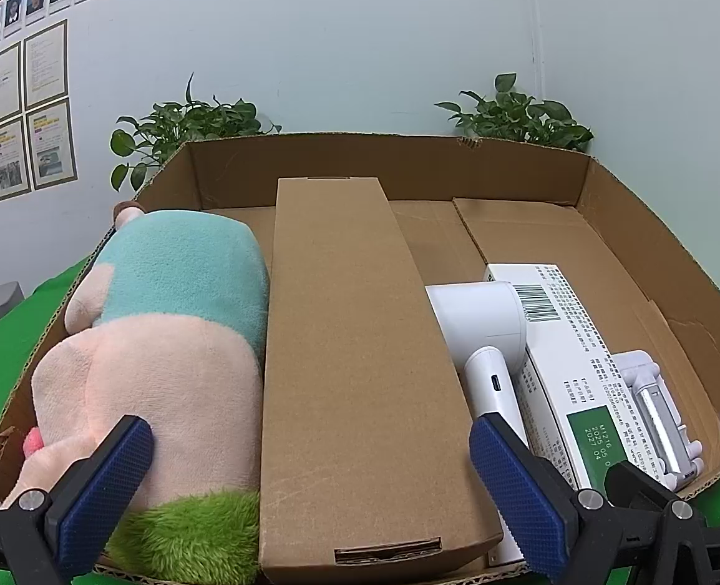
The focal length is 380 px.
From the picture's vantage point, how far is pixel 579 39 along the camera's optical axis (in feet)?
2.620

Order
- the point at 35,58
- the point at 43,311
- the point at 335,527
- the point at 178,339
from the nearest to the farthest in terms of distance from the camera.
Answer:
the point at 335,527
the point at 178,339
the point at 43,311
the point at 35,58

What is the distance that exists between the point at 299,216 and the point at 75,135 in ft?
4.416

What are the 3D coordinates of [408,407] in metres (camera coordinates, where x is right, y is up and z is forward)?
(0.019, -0.043, 0.140)

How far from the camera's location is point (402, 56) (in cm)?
104.6

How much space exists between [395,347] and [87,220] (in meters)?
1.448

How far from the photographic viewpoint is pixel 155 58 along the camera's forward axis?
95.5 cm

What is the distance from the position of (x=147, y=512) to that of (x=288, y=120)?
1195 mm

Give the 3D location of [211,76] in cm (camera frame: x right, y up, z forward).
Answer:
(-44.7, 69.6, 101.3)

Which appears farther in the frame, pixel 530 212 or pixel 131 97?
pixel 131 97

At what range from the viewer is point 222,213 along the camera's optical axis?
14.49 inches

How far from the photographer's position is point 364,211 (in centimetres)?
25.2

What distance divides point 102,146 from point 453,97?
1.213 meters

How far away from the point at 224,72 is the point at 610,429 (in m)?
1.272

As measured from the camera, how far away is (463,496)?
0.113 meters

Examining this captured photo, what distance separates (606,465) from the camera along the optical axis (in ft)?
0.476

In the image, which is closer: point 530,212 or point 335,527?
point 335,527

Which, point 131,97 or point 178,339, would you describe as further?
point 131,97

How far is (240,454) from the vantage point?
117mm

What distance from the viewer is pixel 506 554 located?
12.1 centimetres

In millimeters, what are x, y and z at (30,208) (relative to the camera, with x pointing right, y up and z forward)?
(-1302, 357, 1084)

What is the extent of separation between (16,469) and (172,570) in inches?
3.33

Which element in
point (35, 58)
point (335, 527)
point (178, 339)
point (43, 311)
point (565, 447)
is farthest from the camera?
point (35, 58)
